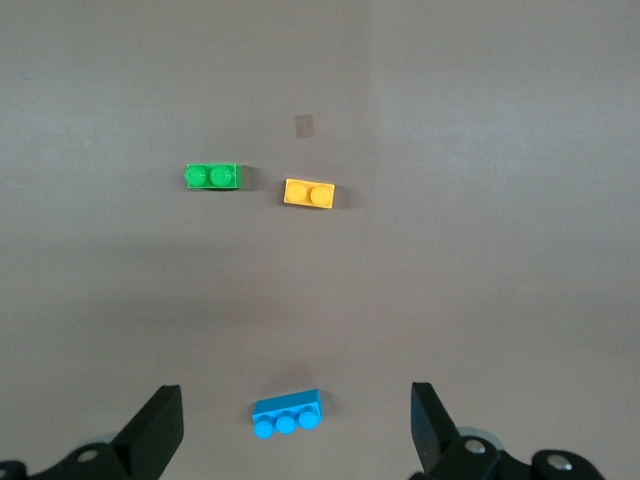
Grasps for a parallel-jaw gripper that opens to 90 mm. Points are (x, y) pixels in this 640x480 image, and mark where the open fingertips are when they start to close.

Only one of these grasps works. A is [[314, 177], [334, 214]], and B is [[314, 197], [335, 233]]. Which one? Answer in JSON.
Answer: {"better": "A", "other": "finger_hits_object"}

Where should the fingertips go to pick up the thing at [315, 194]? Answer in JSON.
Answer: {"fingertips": [[304, 198], [342, 192]]}

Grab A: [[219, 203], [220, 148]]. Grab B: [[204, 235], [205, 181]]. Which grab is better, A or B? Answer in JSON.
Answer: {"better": "A", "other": "finger_hits_object"}

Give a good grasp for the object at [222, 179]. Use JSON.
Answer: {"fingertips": [[215, 157], [216, 195]]}

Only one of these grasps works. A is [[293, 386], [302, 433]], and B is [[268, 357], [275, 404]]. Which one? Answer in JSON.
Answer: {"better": "A", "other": "finger_hits_object"}

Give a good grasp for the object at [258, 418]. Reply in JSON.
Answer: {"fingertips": [[284, 388], [295, 433]]}

